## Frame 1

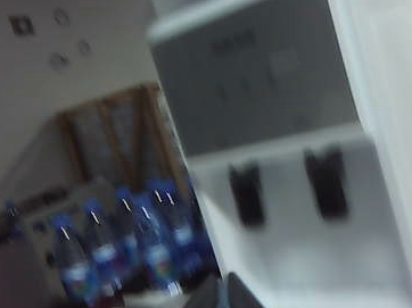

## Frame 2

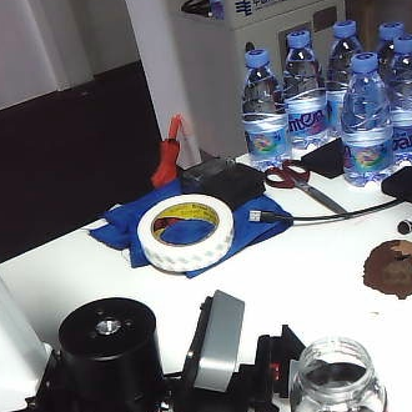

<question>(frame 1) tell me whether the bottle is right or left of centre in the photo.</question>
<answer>left</answer>
